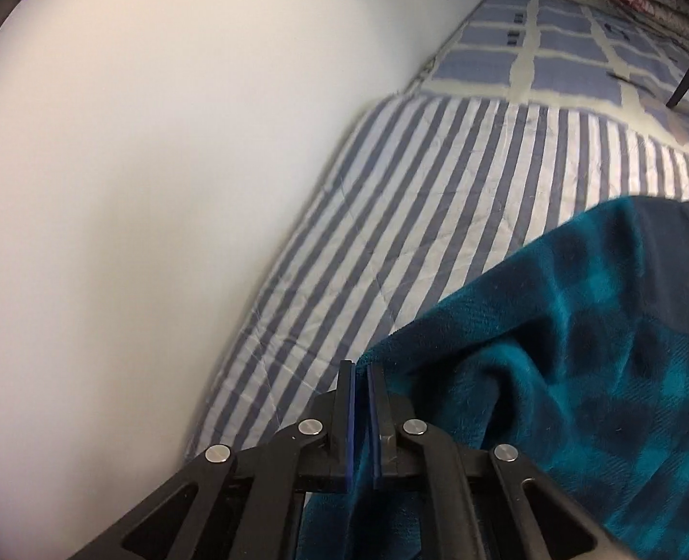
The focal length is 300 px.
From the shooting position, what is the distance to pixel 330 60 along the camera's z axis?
246 mm

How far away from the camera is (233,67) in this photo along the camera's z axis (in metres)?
0.181

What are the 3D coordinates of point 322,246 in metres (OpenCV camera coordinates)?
(-0.018, -0.027, 0.233)

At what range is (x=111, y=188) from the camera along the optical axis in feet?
0.492

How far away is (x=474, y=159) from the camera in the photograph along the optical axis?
0.678 ft

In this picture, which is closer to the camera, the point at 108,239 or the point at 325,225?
the point at 108,239

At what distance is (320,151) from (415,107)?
0.109 metres

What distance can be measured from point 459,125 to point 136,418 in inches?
15.99

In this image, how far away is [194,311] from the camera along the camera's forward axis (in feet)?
0.778

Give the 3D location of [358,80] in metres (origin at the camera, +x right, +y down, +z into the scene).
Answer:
(0.014, -0.228, 0.285)

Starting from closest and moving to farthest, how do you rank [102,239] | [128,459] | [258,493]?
[258,493] → [102,239] → [128,459]

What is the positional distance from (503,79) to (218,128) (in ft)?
1.031

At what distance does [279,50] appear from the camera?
202mm

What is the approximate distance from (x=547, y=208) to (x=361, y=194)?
0.490 feet

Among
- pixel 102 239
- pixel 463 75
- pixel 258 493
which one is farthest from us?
pixel 463 75

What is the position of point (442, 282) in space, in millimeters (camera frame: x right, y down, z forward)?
(61, 2, 179)

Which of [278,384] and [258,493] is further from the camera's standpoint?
[278,384]

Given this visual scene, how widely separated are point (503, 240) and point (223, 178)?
215 mm

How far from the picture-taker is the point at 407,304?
18.3 centimetres

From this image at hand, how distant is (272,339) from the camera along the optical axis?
0.216m

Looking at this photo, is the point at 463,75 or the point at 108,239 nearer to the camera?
the point at 108,239

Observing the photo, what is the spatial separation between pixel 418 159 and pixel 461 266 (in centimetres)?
10.8

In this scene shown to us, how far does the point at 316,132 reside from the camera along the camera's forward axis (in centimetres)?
27.4
